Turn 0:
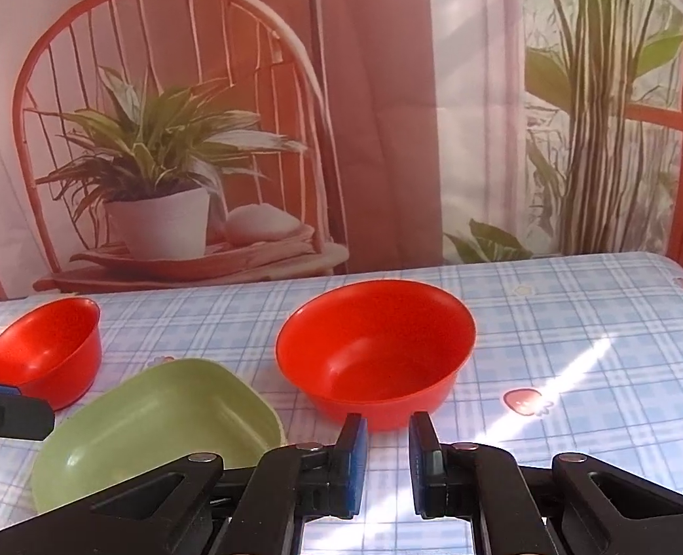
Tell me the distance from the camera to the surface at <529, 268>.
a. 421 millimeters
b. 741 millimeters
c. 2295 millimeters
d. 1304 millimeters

a.

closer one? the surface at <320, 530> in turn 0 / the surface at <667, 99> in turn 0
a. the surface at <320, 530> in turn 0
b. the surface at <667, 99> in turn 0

a.

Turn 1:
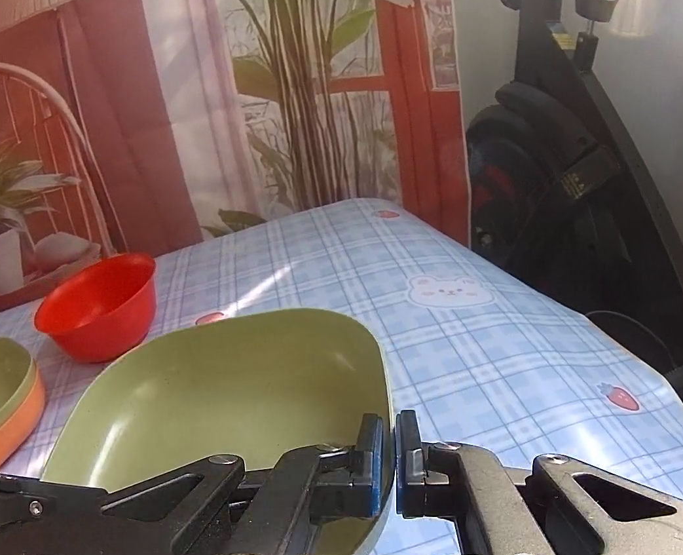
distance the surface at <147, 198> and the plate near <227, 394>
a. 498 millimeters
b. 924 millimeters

a.

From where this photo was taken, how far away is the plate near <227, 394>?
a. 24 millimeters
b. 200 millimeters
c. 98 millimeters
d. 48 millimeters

b.

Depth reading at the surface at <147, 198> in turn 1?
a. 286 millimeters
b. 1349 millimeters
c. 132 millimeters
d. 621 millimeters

d.

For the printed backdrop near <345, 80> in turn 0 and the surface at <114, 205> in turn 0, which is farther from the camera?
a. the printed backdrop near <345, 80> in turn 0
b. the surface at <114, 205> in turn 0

b.

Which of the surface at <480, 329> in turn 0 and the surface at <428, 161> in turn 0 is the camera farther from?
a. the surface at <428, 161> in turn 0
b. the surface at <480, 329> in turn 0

a.

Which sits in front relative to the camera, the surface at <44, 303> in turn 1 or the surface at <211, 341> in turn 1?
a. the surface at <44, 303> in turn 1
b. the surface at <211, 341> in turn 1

b.

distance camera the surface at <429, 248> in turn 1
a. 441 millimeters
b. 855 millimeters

a.

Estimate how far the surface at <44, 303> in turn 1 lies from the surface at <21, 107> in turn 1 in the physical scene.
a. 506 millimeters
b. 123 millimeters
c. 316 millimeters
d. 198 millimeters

c.

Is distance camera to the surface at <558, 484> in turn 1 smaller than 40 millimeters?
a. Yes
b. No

b.

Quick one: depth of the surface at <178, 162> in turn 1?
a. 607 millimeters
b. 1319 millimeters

a.

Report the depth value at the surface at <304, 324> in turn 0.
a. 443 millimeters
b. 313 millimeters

b.

